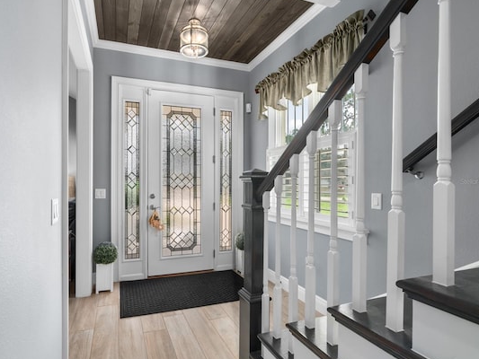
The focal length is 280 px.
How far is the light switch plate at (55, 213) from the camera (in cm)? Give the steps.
Endpoints: (55, 198), (55, 224)
True span ≈ 12.2 cm
Span in the image = 224 - 198 = 26 px
Distance from the camera = focal length × true span / span in the image = 280 × 12.2 / 26 = 131.4 cm
